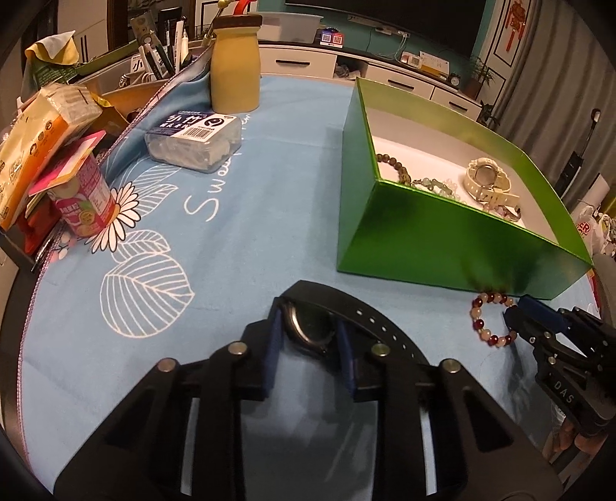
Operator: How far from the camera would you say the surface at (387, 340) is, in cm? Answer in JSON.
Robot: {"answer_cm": 9.2}
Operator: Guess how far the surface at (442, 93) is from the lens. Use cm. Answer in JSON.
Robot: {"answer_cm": 144.8}
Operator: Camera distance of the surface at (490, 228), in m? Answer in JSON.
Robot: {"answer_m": 0.098}
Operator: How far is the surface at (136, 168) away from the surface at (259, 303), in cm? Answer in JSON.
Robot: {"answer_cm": 18.8}
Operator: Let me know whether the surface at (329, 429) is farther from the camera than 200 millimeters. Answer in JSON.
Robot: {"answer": false}
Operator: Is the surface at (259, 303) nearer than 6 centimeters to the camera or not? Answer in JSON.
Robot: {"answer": false}
